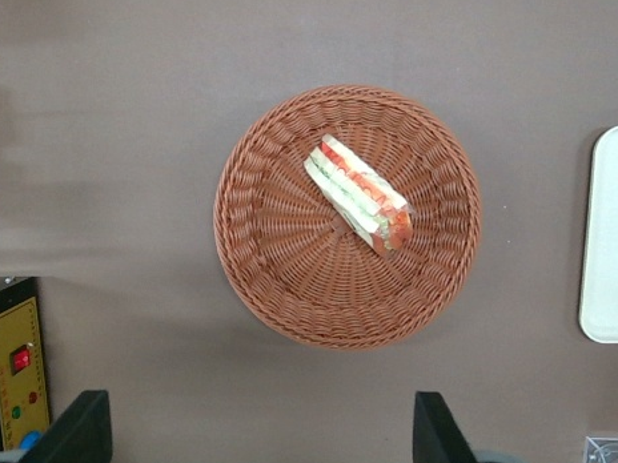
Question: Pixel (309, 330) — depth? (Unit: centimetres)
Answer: 59.5 cm

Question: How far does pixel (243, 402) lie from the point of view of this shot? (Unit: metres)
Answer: 0.659 m

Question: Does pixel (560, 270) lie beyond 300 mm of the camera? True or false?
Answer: true

